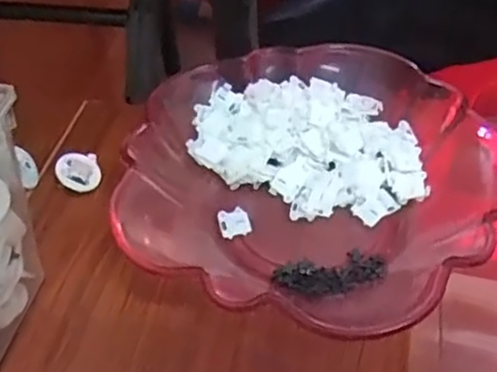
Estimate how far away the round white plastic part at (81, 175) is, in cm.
47.9
